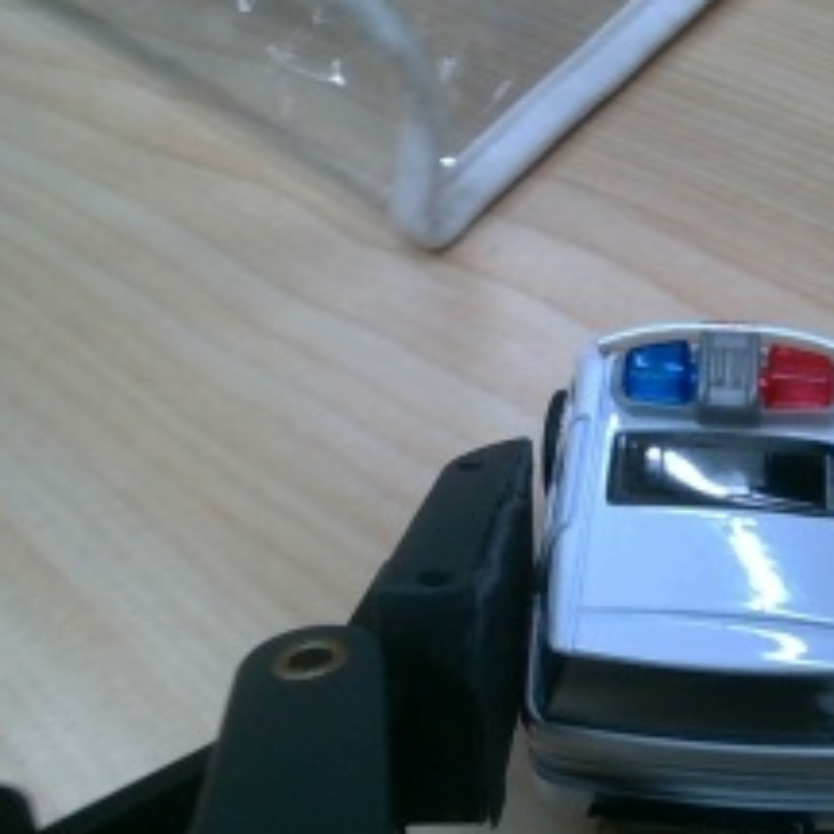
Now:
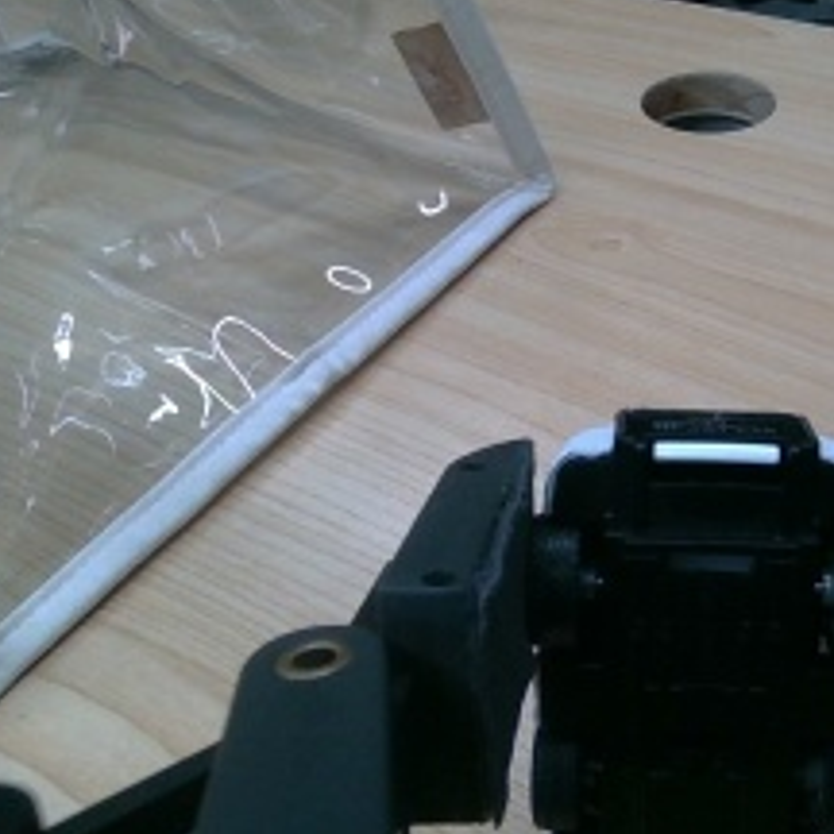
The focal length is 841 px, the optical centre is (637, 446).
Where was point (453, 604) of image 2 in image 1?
on the gripper
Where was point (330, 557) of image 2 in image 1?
[783, 132]
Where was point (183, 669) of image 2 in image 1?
[654, 219]
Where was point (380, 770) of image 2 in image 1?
on the gripper
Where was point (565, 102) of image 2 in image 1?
out of view
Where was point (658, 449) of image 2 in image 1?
moved
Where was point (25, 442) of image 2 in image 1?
[410, 11]
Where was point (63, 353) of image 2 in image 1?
out of view
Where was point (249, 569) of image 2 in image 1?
[695, 137]
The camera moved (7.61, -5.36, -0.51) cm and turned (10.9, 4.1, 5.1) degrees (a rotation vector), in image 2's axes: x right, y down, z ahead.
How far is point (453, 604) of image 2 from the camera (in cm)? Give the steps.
Same point in image 1: it moves with the camera, so can't triangulate
Depth ≈ 7.0 cm
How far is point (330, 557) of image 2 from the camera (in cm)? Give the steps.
Same point in image 1: (783, 132)
Lens distortion: small
With the camera's turn undone = (783, 132) rotated by (-10.9, -4.1, -5.1) degrees = (696, 298)
Disparity in x = 696 - 330 = 366 px
Pixels from centre = 696 - 637 = 59 px
Depth = (focal length * move right - pixels from centre * move ahead) / disparity = (841 * 7.61 - 59 * (-0.51)) / 366 = (6400.01 - (-30.09)) / 366 = 6430.1 / 366 = 17.6 cm
